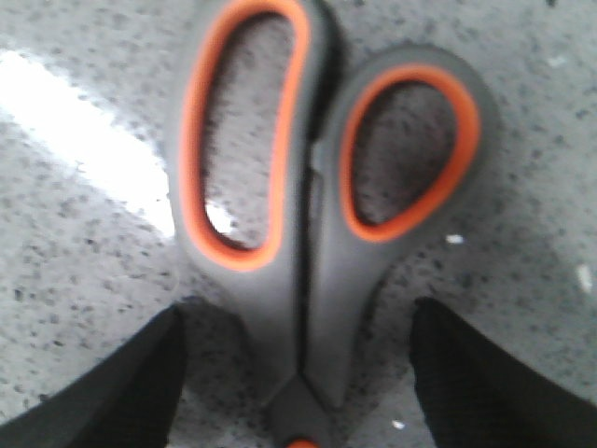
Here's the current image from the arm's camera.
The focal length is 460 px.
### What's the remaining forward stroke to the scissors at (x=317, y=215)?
1.2 cm

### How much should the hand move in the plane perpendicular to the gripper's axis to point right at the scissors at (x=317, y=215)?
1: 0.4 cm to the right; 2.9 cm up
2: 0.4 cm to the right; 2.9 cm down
1

